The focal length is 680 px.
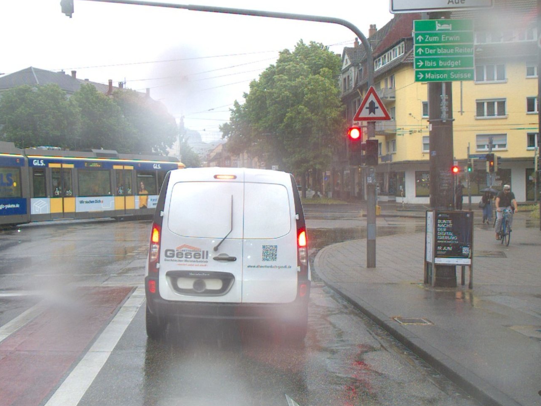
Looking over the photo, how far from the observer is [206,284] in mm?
6778

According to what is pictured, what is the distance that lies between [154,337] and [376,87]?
31.7 ft

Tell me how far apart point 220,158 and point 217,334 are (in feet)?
5.53

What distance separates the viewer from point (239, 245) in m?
6.85

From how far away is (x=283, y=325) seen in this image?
6.83 meters

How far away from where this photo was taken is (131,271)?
6.78 metres

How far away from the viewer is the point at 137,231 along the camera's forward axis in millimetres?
6816

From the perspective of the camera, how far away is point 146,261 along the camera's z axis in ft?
22.3

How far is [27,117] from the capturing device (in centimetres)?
7376

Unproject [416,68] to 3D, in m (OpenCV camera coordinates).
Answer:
(2.42, -2.13, 11.38)

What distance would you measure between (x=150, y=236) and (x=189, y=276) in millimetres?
547

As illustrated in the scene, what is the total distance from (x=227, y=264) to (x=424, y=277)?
698cm

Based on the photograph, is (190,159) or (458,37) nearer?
(190,159)

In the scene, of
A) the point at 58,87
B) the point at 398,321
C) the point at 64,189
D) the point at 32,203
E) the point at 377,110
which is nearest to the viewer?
the point at 398,321

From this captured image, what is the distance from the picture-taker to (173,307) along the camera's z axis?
6710 mm

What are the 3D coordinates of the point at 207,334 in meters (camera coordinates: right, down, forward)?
(-0.63, 1.25, 6.75)

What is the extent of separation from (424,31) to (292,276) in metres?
6.33

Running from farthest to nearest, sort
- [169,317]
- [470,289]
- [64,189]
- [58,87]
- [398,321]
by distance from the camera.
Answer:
[58,87] → [64,189] → [470,289] → [398,321] → [169,317]

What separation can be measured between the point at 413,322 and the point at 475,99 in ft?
16.4

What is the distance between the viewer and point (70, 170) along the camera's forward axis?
30399mm

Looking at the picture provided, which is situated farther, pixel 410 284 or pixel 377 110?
pixel 377 110

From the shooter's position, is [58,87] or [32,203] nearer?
[32,203]

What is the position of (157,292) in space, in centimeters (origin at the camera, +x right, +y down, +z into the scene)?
(-113, 85, 669)
